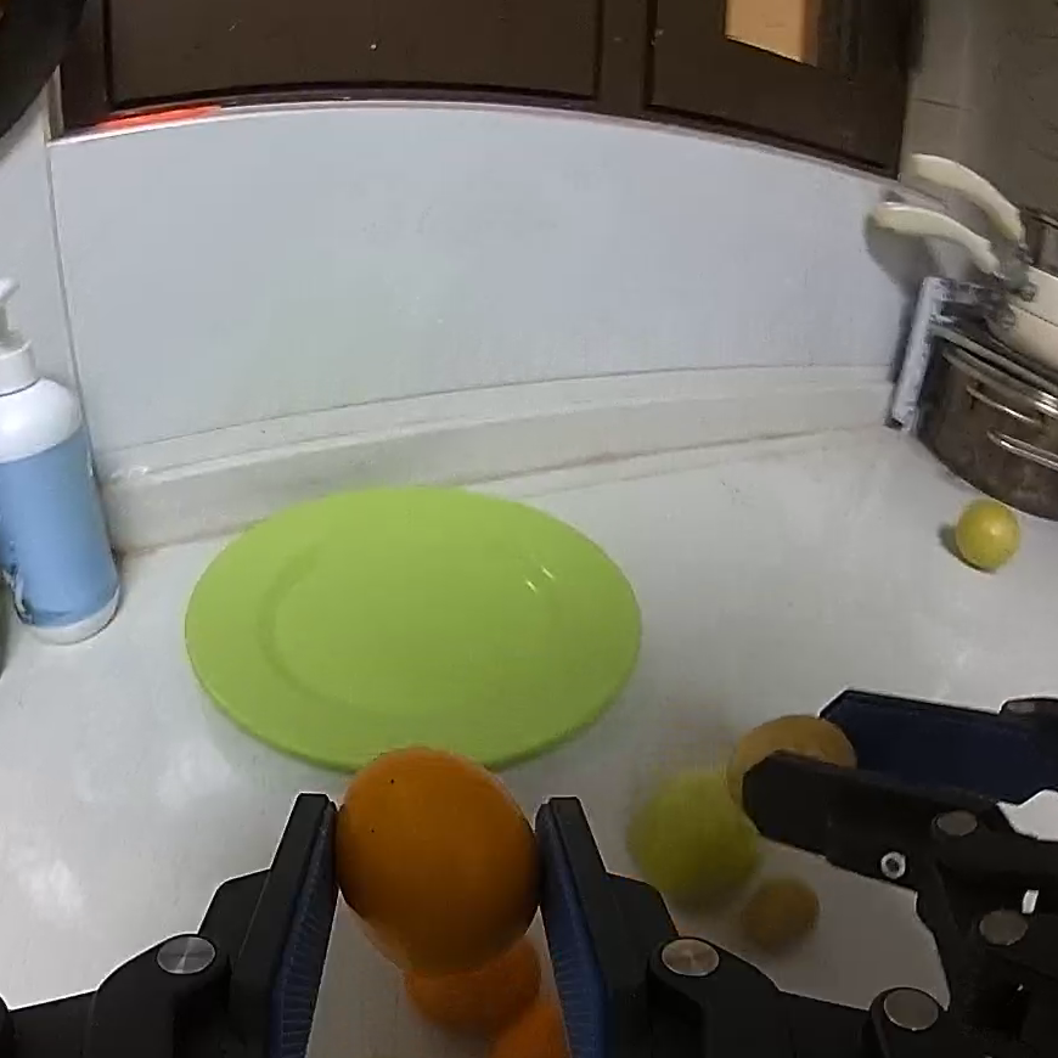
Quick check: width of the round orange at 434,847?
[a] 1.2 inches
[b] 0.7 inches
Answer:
[a] 1.2 inches
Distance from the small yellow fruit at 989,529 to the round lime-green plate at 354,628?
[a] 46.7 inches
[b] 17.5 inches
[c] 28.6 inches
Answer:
[b] 17.5 inches
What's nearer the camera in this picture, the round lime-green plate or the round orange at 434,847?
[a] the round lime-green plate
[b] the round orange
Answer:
[b] the round orange
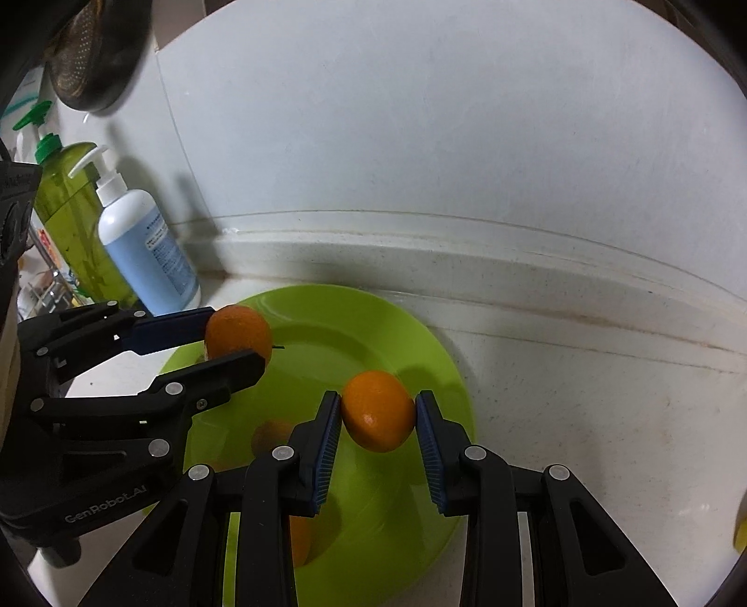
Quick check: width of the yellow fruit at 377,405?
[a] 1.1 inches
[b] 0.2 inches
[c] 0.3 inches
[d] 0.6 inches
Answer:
[a] 1.1 inches
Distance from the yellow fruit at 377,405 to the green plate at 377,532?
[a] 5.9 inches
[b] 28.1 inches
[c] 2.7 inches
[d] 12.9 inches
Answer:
[c] 2.7 inches
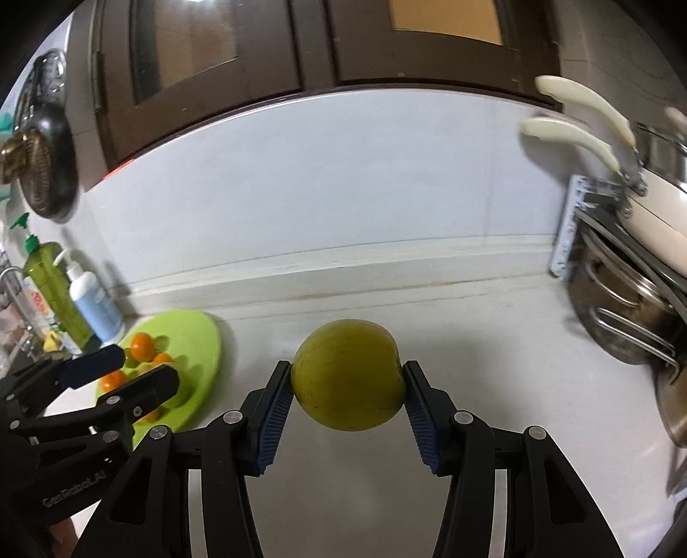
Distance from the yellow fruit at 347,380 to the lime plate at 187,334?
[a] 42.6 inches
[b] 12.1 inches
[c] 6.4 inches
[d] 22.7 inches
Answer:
[b] 12.1 inches
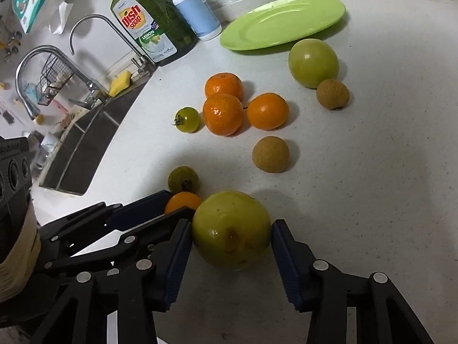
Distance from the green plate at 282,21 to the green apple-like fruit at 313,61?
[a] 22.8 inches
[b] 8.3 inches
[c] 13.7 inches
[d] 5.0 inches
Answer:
[b] 8.3 inches
